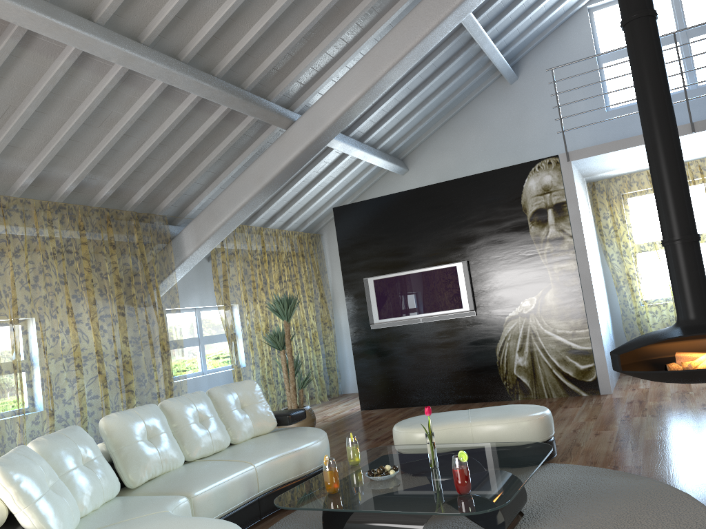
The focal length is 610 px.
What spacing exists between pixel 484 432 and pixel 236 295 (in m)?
10.1

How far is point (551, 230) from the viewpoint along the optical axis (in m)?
6.68

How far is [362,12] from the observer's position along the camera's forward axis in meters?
5.72

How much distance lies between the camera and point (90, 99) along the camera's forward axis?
15.9 feet

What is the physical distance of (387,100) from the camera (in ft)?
24.5

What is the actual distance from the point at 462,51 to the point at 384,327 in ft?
11.5

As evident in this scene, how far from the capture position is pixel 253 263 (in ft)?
48.3

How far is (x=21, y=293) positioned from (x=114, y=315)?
1.46 meters

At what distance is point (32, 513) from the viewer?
2426mm

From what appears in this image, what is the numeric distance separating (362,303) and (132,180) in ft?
10.2

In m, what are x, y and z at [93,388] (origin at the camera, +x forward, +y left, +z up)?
(9.94, 4.22, -2.02)

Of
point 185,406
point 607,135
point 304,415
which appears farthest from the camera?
point 607,135

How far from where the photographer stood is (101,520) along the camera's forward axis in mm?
2843

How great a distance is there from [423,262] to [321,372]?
13625mm

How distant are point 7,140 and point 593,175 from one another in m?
6.40

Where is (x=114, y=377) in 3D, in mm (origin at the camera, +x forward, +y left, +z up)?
(10284, 4018, -1896)

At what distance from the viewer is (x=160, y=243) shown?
37.4 feet

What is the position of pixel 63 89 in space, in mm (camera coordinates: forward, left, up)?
(4667, 2213, 1339)

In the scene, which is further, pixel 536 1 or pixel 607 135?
pixel 607 135

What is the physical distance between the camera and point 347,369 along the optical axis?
9639 millimetres

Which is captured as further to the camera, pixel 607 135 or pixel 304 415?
pixel 607 135

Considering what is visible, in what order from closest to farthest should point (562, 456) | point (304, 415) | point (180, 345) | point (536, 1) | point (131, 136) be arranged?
point (562, 456) < point (304, 415) < point (131, 136) < point (536, 1) < point (180, 345)

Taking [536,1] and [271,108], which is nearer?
[271,108]
